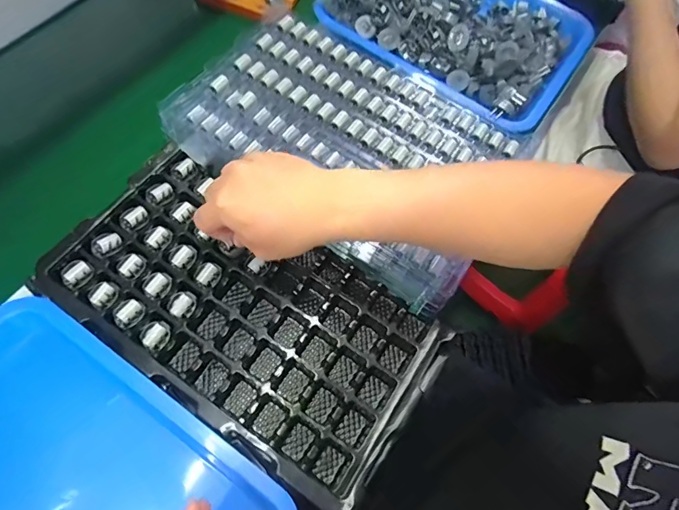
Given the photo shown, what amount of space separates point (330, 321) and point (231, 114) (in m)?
0.260

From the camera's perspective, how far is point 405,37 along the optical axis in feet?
1.776

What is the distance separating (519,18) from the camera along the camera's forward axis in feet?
1.923

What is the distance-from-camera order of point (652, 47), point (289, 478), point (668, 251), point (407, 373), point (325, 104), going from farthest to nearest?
point (652, 47)
point (325, 104)
point (407, 373)
point (289, 478)
point (668, 251)

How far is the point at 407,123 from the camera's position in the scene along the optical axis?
0.481 m

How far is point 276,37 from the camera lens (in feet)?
1.709

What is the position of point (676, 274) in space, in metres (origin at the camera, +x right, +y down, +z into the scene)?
(0.206, 0.012, 0.261)

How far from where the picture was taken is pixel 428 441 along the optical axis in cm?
44.1

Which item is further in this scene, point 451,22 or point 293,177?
point 451,22

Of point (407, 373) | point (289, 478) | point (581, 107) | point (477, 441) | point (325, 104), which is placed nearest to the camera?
point (289, 478)

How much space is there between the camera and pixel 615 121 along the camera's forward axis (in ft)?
2.340

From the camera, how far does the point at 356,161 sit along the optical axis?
465mm

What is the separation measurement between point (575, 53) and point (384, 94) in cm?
29.6

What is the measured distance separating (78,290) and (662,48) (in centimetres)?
70.6

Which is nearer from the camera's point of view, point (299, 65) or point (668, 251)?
point (668, 251)

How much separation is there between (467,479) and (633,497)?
0.188m

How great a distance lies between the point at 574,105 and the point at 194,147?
0.710 m

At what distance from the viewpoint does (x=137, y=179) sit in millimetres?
424

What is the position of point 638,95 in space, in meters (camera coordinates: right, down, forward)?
(0.395, -0.210, 0.568)

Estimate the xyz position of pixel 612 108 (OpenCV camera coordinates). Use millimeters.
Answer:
(464, -249, 731)

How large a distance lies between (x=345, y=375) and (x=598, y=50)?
87.7cm

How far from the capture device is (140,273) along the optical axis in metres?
0.395

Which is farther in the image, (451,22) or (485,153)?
(451,22)
